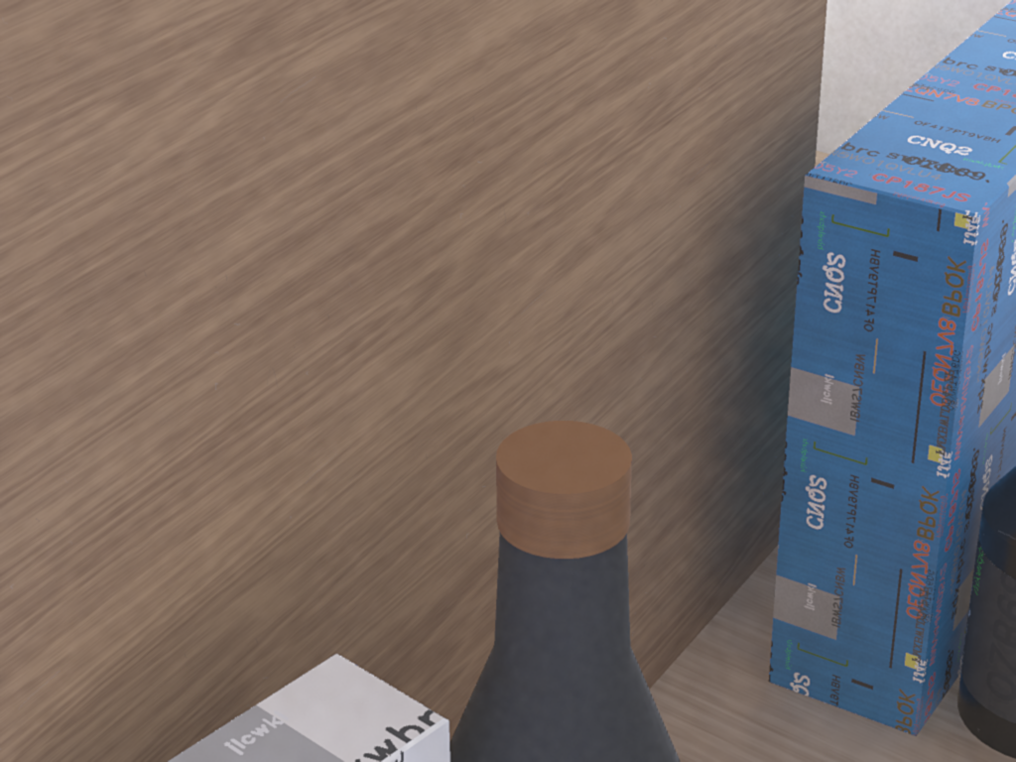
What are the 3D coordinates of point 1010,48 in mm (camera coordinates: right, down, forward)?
(177, -117, 750)

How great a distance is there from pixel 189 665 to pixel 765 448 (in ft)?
1.126

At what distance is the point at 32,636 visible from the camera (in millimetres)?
450

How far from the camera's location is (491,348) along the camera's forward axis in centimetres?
59.1

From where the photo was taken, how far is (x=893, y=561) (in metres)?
0.710

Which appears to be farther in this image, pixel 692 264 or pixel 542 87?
pixel 692 264

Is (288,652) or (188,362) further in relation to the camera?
(288,652)

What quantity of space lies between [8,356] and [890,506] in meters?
0.363

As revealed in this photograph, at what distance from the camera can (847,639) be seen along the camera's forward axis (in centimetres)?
73.6

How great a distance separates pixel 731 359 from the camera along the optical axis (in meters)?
0.745

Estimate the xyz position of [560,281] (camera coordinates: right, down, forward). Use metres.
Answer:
(0.015, -0.029, 0.616)

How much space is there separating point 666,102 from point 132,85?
24.9 cm

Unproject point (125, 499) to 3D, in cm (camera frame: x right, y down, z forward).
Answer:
(-8.4, 2.6, 46.5)

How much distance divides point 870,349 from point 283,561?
23.4cm

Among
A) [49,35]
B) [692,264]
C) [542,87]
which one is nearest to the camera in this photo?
[49,35]

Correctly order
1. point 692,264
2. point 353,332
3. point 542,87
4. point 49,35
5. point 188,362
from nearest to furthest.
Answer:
point 49,35 → point 188,362 → point 353,332 → point 542,87 → point 692,264

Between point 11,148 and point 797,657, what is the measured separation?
424 mm

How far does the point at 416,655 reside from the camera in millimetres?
602

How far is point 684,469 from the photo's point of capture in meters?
0.735

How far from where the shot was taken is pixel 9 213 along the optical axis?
0.409 m

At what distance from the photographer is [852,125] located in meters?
1.137

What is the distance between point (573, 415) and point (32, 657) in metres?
0.235
